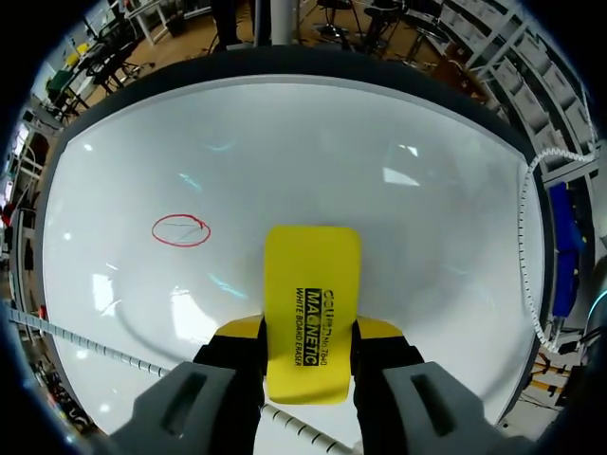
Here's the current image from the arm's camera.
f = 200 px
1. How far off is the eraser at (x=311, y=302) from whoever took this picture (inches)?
3.5 in
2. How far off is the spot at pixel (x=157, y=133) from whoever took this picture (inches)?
5.2 in
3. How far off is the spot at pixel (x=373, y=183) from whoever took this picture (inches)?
5.3 in
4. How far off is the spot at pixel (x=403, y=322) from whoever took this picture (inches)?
4.8 in
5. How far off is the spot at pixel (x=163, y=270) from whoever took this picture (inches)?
4.6 in
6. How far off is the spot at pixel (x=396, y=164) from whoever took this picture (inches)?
5.5 in
